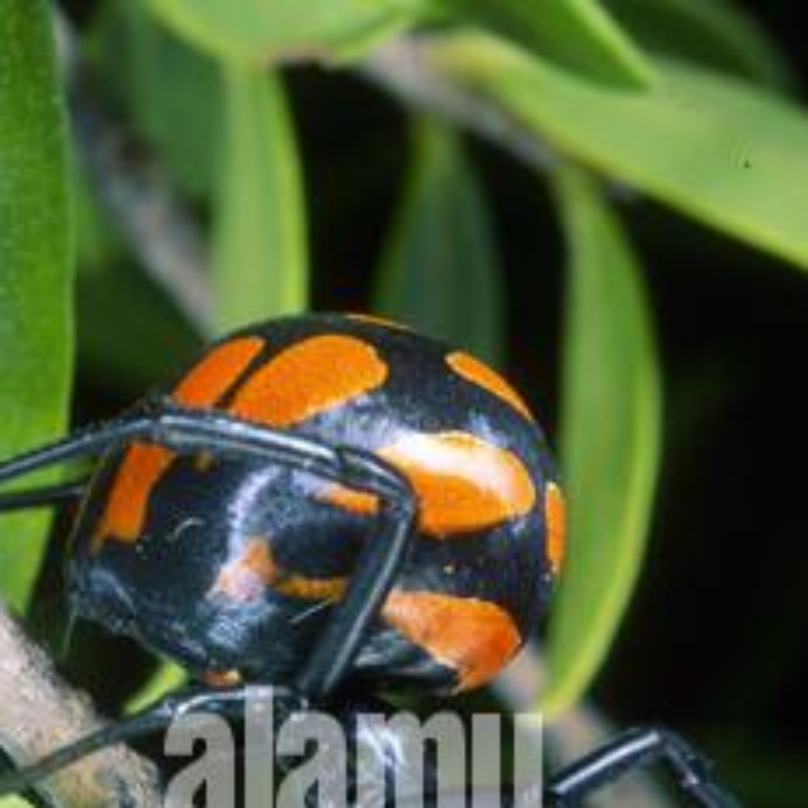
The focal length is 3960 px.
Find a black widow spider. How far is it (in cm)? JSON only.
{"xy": [397, 610], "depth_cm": 10.1}
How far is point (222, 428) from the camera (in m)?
0.09
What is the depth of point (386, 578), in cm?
9.8
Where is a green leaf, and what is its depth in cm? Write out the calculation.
Pixel: (599, 435)
Opposite edges: (564, 708), (599, 190)
Size in the image = √((599 − 564)² + (708 − 190)²) = 519 px
Actual size ≈ 1.4 cm
Distance from the camera = focal length × actual size / size in the image = 3960 × 1.4 / 519 = 10.7 cm
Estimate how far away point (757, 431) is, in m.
0.12
